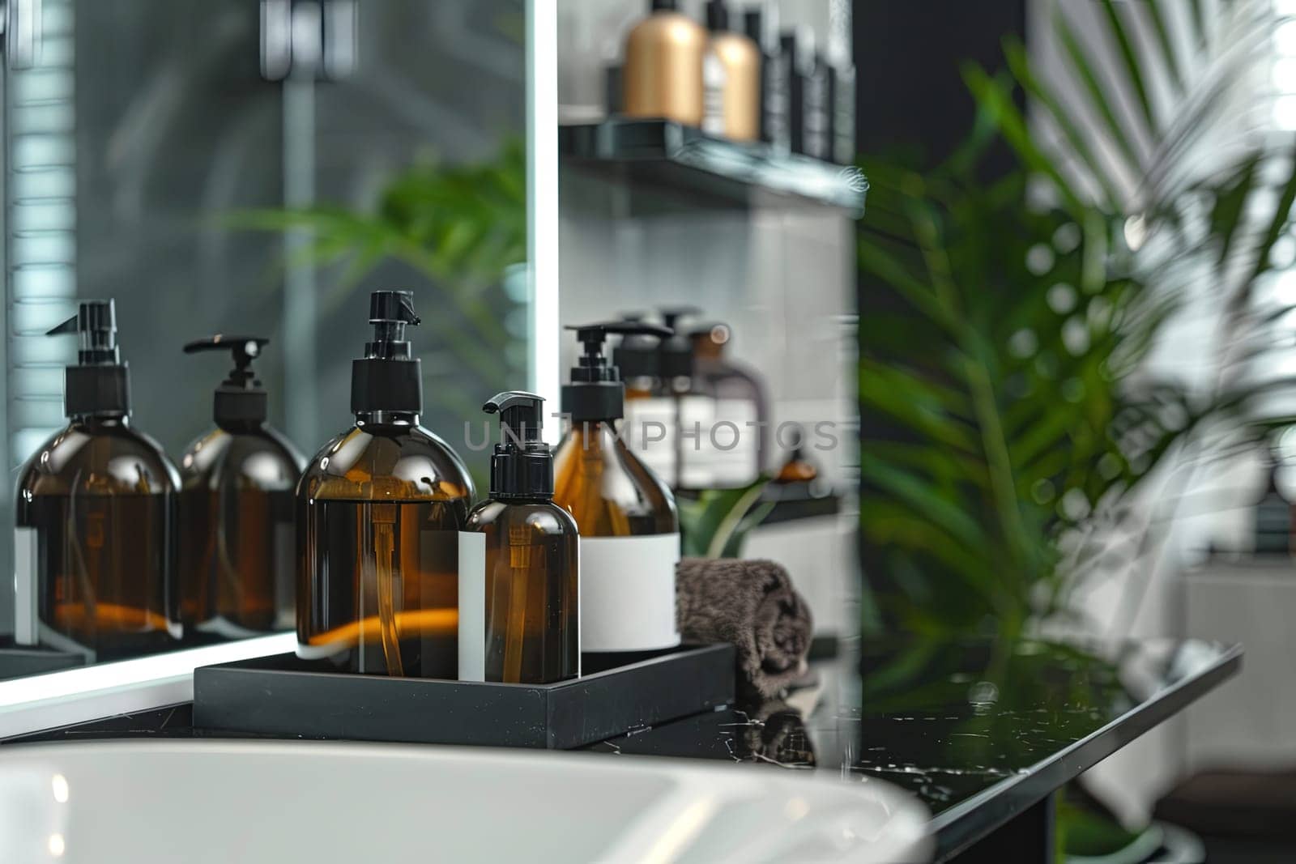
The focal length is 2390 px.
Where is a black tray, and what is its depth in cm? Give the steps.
Location: (458, 702)
Endpoints: (193, 706), (734, 695)
Size in the image = √((734 - 193)² + (706 - 695)²) = 541 px
Actual size ≈ 25.7 cm
Depth = focal length · actual size / size in the image = 2390 · 25.7 / 541 = 113.5 cm
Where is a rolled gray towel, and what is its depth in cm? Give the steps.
Location: (745, 617)
Endpoints: (680, 561), (805, 669)
Size in the image = √((805 - 680)² + (669 - 561)²) = 165 px
Actual size ≈ 8.9 cm
Depth = focal length · actual size / size in the image = 2390 · 8.9 / 165 = 128.9 cm
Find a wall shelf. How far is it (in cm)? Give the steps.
Location: (709, 168)
Endpoints: (559, 138), (865, 196)
Size in the image = √((865 - 559)² + (196 - 138)²) = 311 px
Actual size ≈ 23.6 cm
Depth = focal length · actual size / size in the image = 2390 · 23.6 / 311 = 181.4 cm
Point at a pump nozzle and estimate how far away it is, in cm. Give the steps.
Location: (388, 359)
Endpoints: (384, 412), (393, 291)
Size in the image = √((393 - 384)² + (412 - 291)²) = 121 px
Actual size ≈ 5.9 cm
Depth = focal length · actual size / size in the image = 2390 · 5.9 / 121 = 116.5 cm
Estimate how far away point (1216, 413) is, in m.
2.128
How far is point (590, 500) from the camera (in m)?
1.228
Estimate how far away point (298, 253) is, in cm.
160.6
